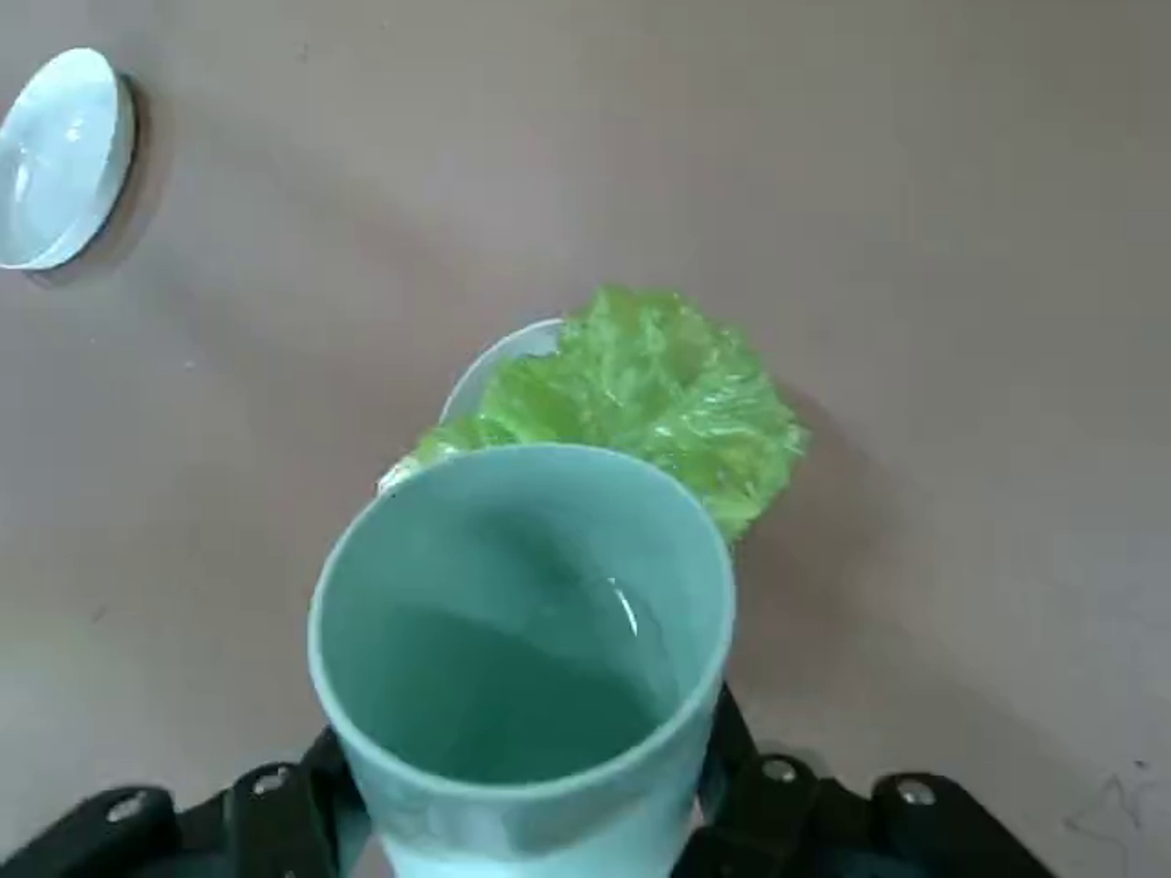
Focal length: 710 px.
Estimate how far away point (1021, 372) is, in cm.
25.5
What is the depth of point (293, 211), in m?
0.441
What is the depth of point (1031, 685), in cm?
23.8
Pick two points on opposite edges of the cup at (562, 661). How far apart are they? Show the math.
Physical size: about 6.1 cm
Endpoints: (310, 661), (723, 661)
Apparent size = 723 - 310 = 413 px
